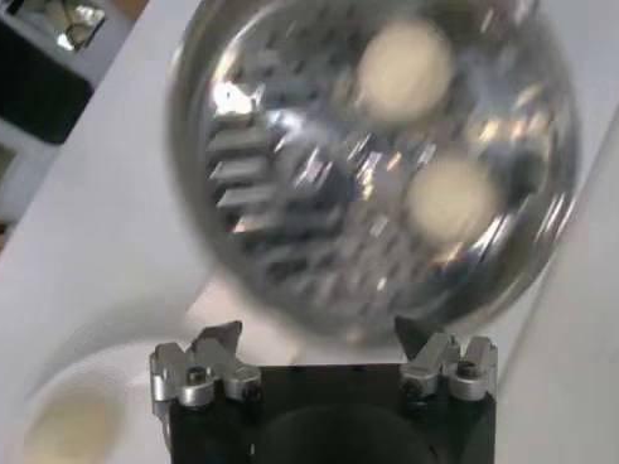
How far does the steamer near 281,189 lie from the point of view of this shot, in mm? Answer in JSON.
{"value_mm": 343}
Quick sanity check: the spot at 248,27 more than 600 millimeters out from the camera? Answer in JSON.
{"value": false}
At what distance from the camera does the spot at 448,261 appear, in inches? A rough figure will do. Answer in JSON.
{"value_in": 14}
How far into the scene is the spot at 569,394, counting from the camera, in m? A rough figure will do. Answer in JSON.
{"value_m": 0.53}
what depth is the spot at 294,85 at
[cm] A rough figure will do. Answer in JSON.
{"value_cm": 35}
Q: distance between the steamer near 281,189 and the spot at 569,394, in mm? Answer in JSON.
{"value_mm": 475}
